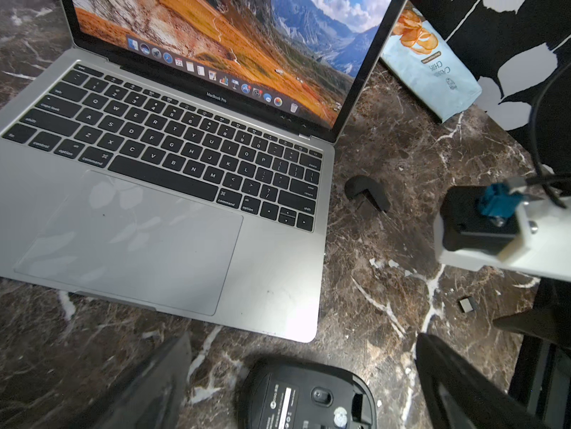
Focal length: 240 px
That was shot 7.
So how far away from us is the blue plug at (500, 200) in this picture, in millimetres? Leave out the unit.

107

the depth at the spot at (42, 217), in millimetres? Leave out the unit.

196

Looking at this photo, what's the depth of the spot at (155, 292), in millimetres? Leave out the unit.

192

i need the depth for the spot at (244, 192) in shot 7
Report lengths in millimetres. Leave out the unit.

245

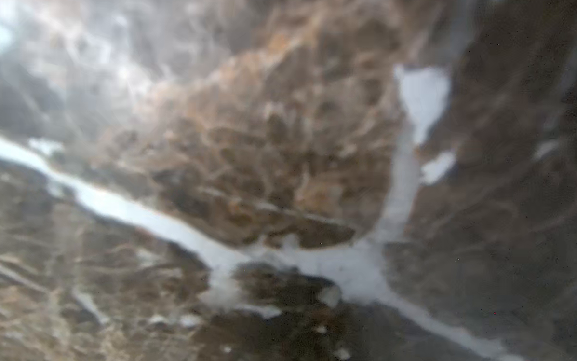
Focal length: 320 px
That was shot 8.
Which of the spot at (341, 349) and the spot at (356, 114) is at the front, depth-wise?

spot at (356, 114)

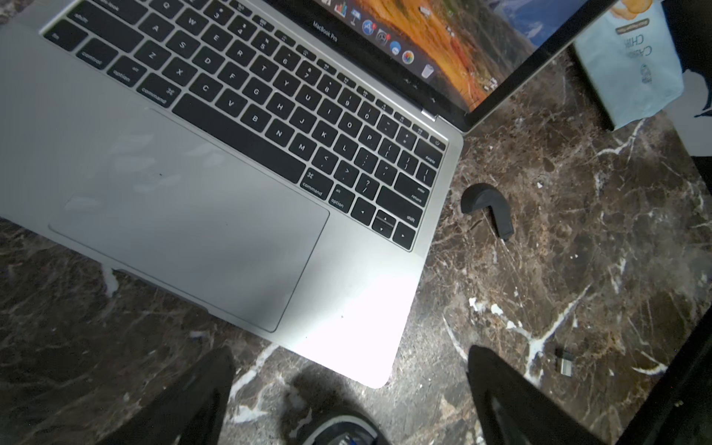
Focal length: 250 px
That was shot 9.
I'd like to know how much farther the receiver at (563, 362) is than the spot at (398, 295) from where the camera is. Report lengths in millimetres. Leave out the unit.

35

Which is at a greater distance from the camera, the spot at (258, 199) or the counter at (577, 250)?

counter at (577, 250)

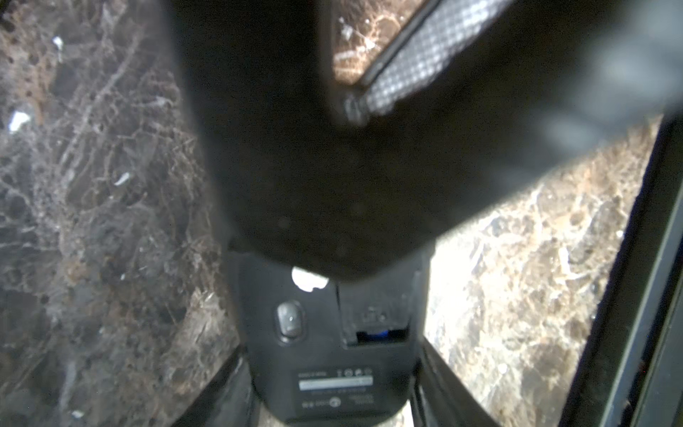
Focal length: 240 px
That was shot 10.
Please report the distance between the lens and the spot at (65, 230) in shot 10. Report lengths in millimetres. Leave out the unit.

89

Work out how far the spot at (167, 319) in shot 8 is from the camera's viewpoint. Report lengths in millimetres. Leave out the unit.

70

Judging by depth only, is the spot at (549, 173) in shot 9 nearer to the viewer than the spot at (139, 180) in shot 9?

no

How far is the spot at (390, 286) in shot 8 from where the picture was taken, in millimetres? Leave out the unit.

67

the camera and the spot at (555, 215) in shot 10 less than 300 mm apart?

yes

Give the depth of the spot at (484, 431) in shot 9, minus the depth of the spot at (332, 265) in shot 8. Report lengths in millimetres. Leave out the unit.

24

